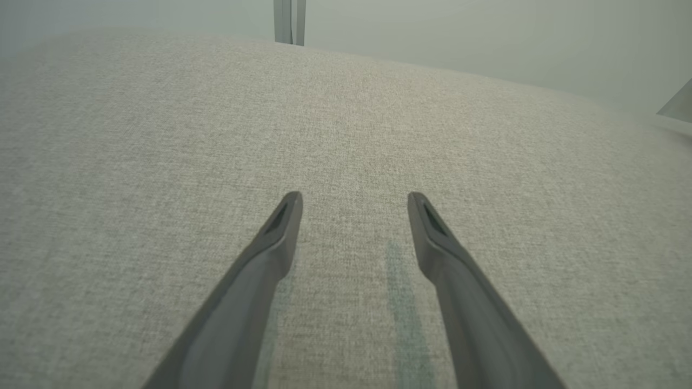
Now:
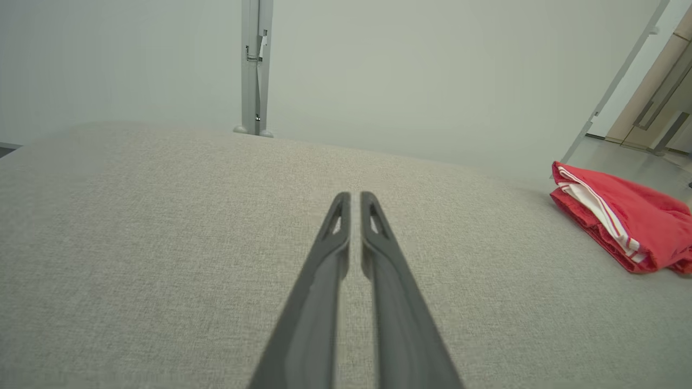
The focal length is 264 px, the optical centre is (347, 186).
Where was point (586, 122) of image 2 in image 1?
out of view
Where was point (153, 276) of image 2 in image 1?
[157, 260]
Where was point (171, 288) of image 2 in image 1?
[189, 286]
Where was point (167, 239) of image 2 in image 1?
[180, 190]
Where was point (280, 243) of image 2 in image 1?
[373, 201]
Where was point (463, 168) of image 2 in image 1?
[586, 97]
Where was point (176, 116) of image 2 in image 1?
[197, 34]
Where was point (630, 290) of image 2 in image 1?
out of view
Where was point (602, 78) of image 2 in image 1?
out of view
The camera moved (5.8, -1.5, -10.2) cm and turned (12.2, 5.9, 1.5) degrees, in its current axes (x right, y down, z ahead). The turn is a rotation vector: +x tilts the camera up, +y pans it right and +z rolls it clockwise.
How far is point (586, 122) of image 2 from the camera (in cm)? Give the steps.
Same point in image 1: out of view, so can't triangulate
Estimated depth ≈ 74.7 cm
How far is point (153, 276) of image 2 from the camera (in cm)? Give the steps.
Same point in image 1: (157, 260)
Lens distortion: small
With the camera's turn undone = (157, 260) rotated by (-12.2, -5.9, -1.5) degrees = (94, 343)
Disparity in y = 343 - 276 = 67 px
Pixels from centre = 343 - 186 = 157 px
Depth = (focal length × move down - pixels from centre × move ahead) / disparity = (264 × (-1.5) - 157 × (-10.2)) / 67 = (-396 - (-1601.4)) / 67 = 1205.4 / 67 = 18.0 cm
